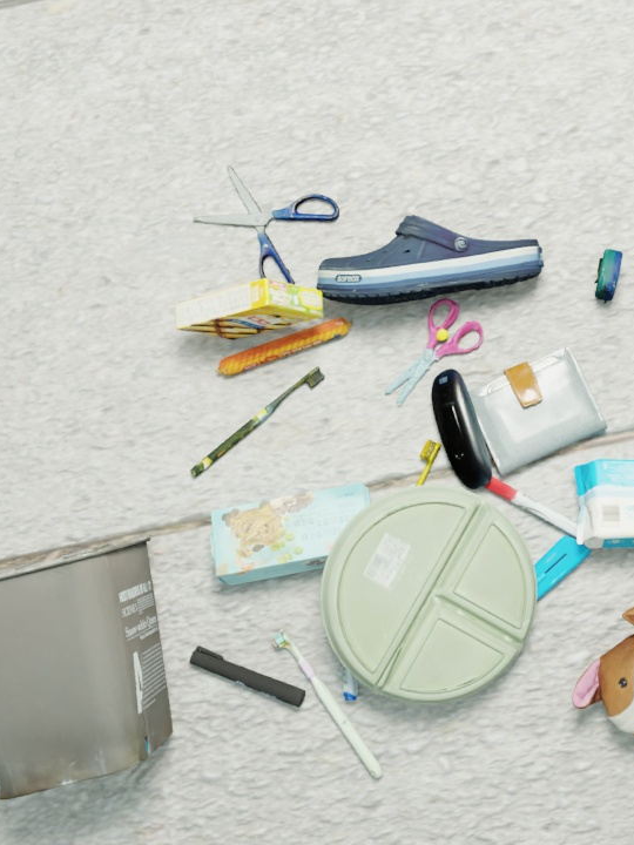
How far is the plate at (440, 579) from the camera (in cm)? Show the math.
Edges: (428, 484), (428, 701)
Actual size across the line of sight ≈ 22.5 cm
Size in pixels = 701 - 484 = 217 px
Focal length ≈ 1080 px
Distance = focal length * actual size / size in pixels = 1080 * 22.5 / 217 = 112.0 cm
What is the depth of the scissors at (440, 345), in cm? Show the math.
Edges: (476, 321), (397, 405)
Actual size across the line of sight ≈ 12.9 cm
Size in pixels = sqrt((476 - 397)^2 + (405 - 321)^2) = 115 px
Distance = focal length * actual size / size in pixels = 1080 * 12.9 / 115 = 121.1 cm
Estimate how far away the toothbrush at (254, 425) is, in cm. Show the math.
Edges: (190, 472), (322, 372)
Actual size across the line of sight ≈ 18.6 cm
Size in pixels = sqrt((322 - 190)^2 + (472 - 372)^2) = 166 px
Distance = focal length * actual size / size in pixels = 1080 * 18.6 / 166 = 121.0 cm
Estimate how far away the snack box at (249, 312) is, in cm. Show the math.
Edges: (175, 326), (320, 292)
Actual size across the line of sight ≈ 16.1 cm
Size in pixels = sqrt((320 - 175)^2 + (326 - 292)^2) = 149 px
Distance = focal length * actual size / size in pixels = 1080 * 16.1 / 149 = 116.7 cm
